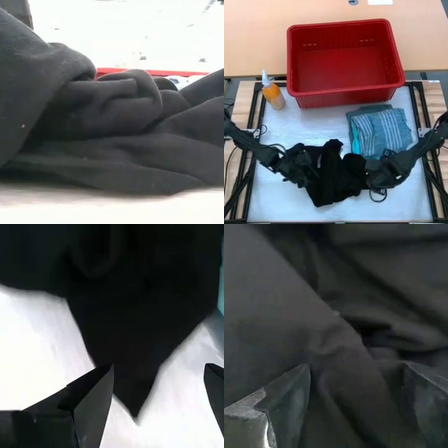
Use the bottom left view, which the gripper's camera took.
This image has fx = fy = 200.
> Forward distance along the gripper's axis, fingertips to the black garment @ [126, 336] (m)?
In the gripper's forward direction, the gap from the tips to the black garment @ [126, 336] measures 0.100 meters.
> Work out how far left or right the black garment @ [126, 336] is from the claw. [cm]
The left-right offset of the black garment @ [126, 336] with respect to the end effector is 2.6 centimeters to the left.
